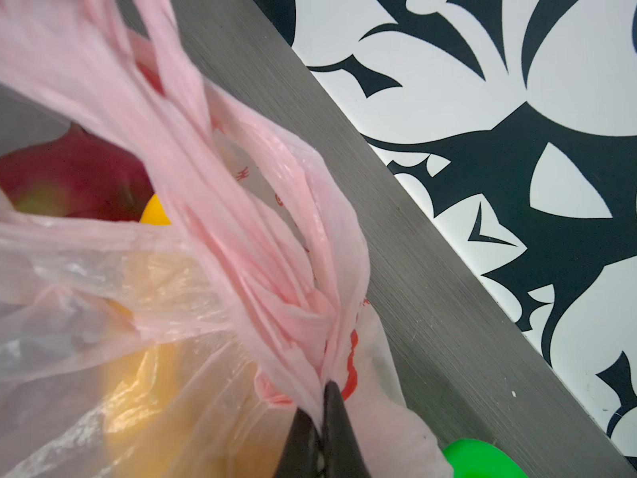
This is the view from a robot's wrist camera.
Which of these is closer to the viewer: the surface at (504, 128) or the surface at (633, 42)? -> The surface at (633, 42)
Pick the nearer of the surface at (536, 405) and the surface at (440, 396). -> The surface at (440, 396)
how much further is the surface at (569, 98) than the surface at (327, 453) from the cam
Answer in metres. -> 0.245 meters
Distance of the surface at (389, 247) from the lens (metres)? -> 0.359 meters
